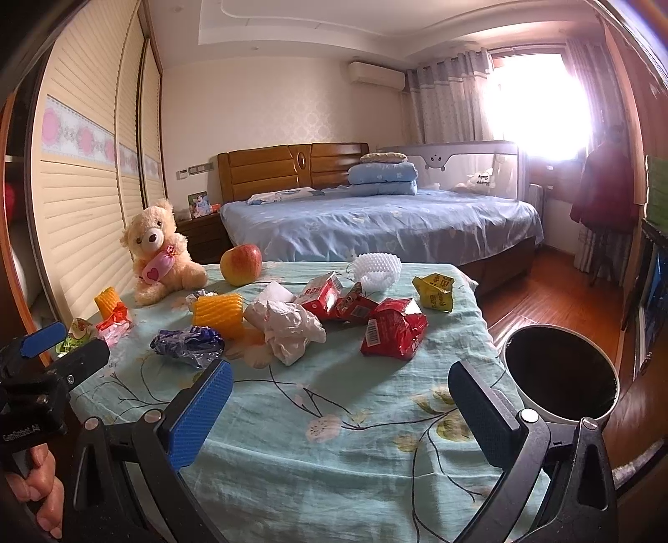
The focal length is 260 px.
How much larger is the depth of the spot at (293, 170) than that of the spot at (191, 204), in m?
0.51 meters
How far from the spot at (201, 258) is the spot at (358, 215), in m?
1.83 meters
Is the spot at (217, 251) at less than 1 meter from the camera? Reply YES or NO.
NO
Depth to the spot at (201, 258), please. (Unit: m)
2.09 meters
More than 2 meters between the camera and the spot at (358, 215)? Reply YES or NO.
NO
